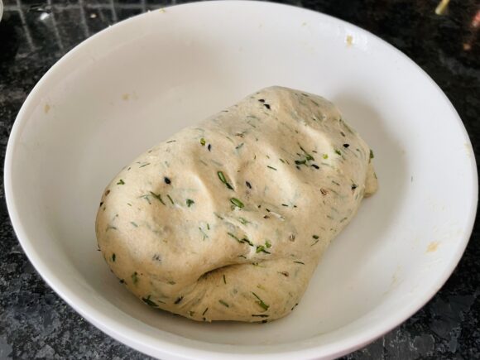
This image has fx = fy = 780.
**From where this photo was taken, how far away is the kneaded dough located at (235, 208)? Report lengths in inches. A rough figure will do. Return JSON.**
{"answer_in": 16}

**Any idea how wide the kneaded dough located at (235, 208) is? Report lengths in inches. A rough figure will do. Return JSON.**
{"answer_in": 4}

